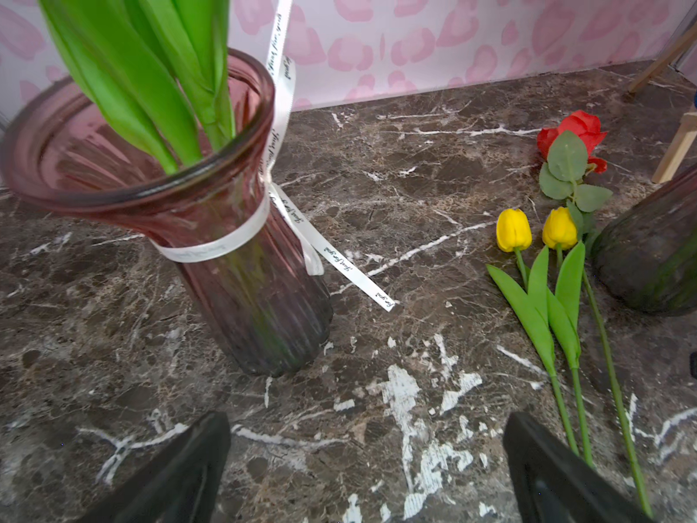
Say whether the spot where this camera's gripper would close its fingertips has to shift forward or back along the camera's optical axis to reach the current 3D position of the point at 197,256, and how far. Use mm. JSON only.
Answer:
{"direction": "forward", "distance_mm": 49}

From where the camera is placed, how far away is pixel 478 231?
34.5cm

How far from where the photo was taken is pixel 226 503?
0.229 metres

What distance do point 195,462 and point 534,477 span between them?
0.092 m

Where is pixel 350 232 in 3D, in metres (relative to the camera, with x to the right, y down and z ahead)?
(0.004, -0.032, 0.354)

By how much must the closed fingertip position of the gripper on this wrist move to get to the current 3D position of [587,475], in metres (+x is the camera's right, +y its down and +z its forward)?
(0.050, -0.003, -0.030)

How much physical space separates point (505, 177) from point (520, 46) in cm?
28.9

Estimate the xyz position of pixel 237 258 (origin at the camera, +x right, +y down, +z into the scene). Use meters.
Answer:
(-0.057, -0.002, 0.156)

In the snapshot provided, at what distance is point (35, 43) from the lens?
0.392 m

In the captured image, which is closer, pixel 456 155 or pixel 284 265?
pixel 284 265

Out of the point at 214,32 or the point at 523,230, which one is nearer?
the point at 214,32

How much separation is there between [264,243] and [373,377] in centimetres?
16.5

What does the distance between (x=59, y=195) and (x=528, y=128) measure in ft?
1.748

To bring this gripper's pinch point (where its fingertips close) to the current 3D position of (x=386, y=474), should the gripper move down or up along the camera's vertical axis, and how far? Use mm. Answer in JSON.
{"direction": "down", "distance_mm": 107}

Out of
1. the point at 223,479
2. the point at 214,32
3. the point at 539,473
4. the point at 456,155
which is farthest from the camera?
the point at 456,155

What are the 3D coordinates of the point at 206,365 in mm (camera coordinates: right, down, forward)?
(-132, 91, 284)

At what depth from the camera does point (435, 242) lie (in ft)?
1.114

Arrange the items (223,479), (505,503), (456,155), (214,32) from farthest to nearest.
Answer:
(456,155), (223,479), (505,503), (214,32)

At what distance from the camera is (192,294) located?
0.180 meters

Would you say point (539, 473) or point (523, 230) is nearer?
point (539, 473)

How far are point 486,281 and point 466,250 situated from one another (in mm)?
41

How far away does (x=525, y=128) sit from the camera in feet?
1.436

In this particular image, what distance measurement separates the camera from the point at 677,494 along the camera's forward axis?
209mm

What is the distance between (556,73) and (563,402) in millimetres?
548

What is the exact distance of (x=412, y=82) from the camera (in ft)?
1.680

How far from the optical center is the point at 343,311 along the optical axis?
303mm

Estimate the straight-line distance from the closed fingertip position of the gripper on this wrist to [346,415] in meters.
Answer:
0.175
